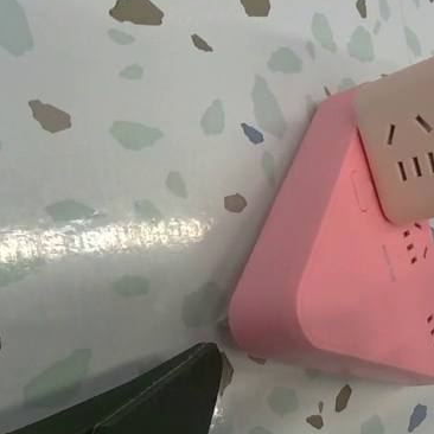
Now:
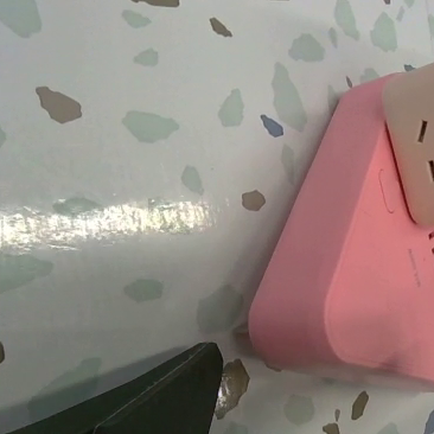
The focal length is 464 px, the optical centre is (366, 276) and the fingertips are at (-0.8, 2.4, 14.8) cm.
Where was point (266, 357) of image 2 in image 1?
[247, 349]
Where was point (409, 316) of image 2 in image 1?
[385, 308]
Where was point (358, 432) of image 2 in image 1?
[342, 424]
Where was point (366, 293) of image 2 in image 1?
[339, 286]
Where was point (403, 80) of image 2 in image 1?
[372, 87]
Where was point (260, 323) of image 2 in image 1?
[239, 316]
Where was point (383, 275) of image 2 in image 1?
[357, 270]
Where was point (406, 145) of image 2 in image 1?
[376, 147]
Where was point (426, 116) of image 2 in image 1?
[393, 120]
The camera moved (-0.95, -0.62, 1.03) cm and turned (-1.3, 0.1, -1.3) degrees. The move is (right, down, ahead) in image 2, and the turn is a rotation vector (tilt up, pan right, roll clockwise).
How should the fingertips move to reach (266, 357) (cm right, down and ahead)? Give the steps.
In image 1: (247, 349)
Lens distortion: small
Corrected for the turn = (247, 349) rotated by (1.3, -0.1, 1.3) degrees = (245, 336)
Disparity in x = 245 − 266 = -21 px
Pixels from centre = 245 − 366 = -121 px
Depth = (focal length × move right − pixels from centre × move ahead) ÷ disparity = (464 × (-0.95) − (-121) × 1.03) ÷ (-21) = (-440.8 − (-124.63)) ÷ (-21) = -316.17 ÷ (-21) = 15.1 cm
Right of the camera = (x − centre x) × depth ÷ focal length = (266 − 366) × 15.1 ÷ 464 = -3.3 cm
Down from the camera = (y − centre y) × depth ÷ focal length = (357 − 276) × 15.1 ÷ 464 = 2.6 cm
Offset = (right, down, depth) − fingertips = (-3.3, 2.6, 15.1) − (-0.8, 2.4, 14.8) = (-2.5, 0.2, 0.3) cm
Between the fingers? maybe
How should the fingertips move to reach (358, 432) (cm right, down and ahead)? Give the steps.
In image 1: (342, 424)
Lens distortion: small
Corrected for the turn = (342, 424) rotated by (1.3, -0.1, 1.3) degrees = (338, 412)
Disparity in x = 338 − 358 = -20 px
Pixels from centre = 338 − 366 = -28 px
Depth = (focal length × move right − pixels from centre × move ahead) ÷ disparity = (464 × (-0.95) − (-28) × 1.03) ÷ (-20) = (-440.8 − (-28.84)) ÷ (-20) = -411.96 ÷ (-20) = 20.6 cm
Right of the camera = (x − centre x) × depth ÷ focal length = (358 − 366) × 20.6 ÷ 464 = -0.4 cm
Down from the camera = (y − centre y) × depth ÷ focal length = (432 − 276) × 20.6 ÷ 464 = 6.9 cm
Offset = (right, down, depth) − fingertips = (-0.4, 6.9, 20.6) − (-0.8, 2.4, 14.8) = (0.4, 4.5, 5.8) cm
Between the fingers? no
